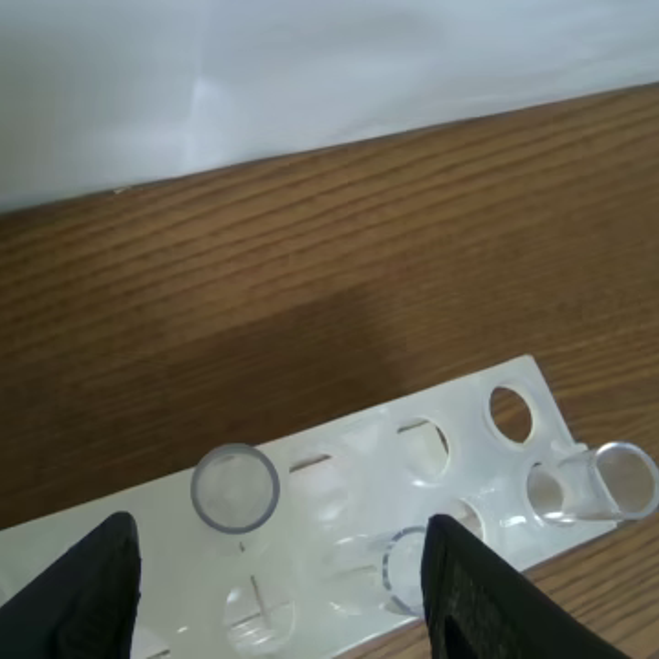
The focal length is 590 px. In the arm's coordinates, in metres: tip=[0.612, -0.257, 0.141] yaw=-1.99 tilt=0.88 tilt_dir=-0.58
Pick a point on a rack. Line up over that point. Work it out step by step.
Rack: pixel (165, 531)
Going straight down, the gripper lands at: (238, 560)
Error right in the picture ≈ -0.019 m
Error up in the picture ≈ 0.006 m
Picture right, in the arm's axes = (cos(yaw), sin(yaw)) = (cos(-1.99), sin(-1.99)) = (-0.407, -0.913)
Picture up, in the arm's axes = (-sin(yaw), cos(yaw)) = (0.913, -0.407)
Move = error right · picture right + error up · picture up = -0.019 · (-0.407, -0.913) + 0.006 · (0.913, -0.407) = (0.013, 0.015) m
New position = tip + move = (0.612, -0.257) + (0.013, 0.015) = (0.625, -0.242) m
Length of the move = √(0.013² + 0.015²) = 0.01985 m
Lined up already (within 0.02 m)? 0.01985 < 0.02, so yes
